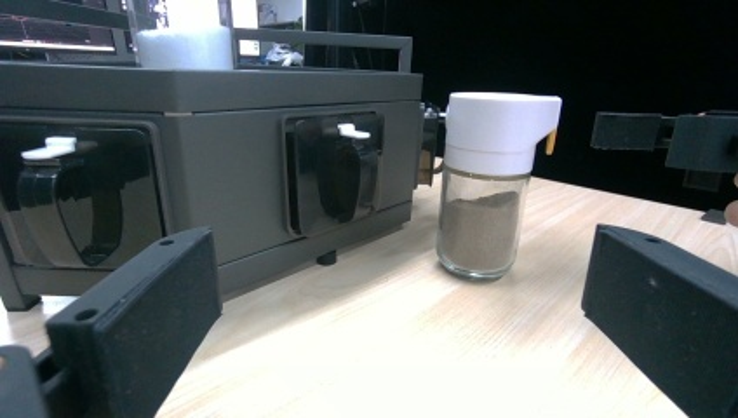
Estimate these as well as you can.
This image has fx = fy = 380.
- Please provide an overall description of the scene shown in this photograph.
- A dark grey angular unit with black, handled compartments stands on a light wood-grain table, beside a clear container with a white top. The black jaws of a gripper extend into the view from the lower left and lower right. The background on the right is mostly black, while lit screens are partly visible at the upper left.
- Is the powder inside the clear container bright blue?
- No, the powder is greyish brown.
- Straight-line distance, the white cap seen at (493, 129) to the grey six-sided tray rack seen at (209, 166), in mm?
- 161 mm
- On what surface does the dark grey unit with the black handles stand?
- The dark grey unit stands on a light wood-grain tabletop.
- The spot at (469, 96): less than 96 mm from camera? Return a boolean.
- false
